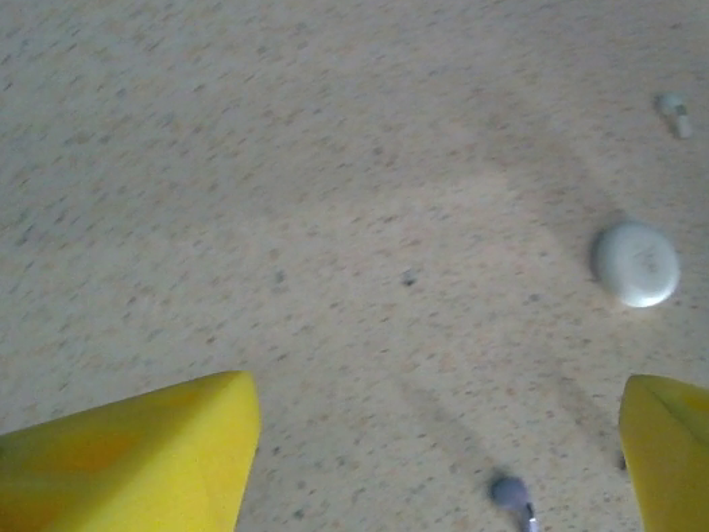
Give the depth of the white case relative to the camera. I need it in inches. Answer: 11.5 in.
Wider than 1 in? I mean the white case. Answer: Yes.
